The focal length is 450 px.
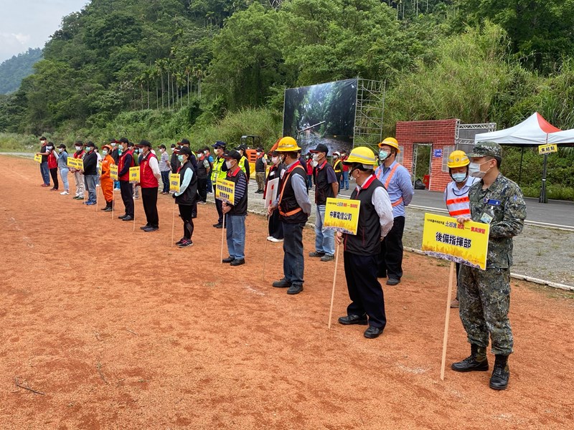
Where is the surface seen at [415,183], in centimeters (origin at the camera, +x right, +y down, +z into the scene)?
(615, -153, 2167)

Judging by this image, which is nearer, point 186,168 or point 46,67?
point 186,168

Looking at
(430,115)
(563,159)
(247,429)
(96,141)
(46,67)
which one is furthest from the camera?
(46,67)

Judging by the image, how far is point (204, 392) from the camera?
11.8ft

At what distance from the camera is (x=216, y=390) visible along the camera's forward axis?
3627 millimetres

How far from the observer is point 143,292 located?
605 cm

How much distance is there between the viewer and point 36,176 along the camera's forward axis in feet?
76.5

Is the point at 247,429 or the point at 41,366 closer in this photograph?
the point at 247,429

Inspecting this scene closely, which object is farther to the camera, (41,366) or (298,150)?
(298,150)

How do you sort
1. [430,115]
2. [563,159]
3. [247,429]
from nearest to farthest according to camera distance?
[247,429] < [563,159] < [430,115]

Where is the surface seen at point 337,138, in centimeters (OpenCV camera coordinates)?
(304, -460, 2716)

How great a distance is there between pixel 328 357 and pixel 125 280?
3.58m

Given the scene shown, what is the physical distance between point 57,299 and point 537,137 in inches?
606

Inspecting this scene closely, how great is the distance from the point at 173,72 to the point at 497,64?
52.4 metres

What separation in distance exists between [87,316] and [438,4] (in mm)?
58051

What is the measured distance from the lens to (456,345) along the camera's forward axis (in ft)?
15.3

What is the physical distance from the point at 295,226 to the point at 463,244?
2.82 meters

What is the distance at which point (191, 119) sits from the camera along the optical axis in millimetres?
58969

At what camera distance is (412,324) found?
524 cm

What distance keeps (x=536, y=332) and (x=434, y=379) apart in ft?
6.35

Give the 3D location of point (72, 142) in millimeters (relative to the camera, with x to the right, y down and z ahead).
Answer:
(-30811, -10339, 64688)

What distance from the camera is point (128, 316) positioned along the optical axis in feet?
17.0

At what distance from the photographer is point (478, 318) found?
12.8 feet
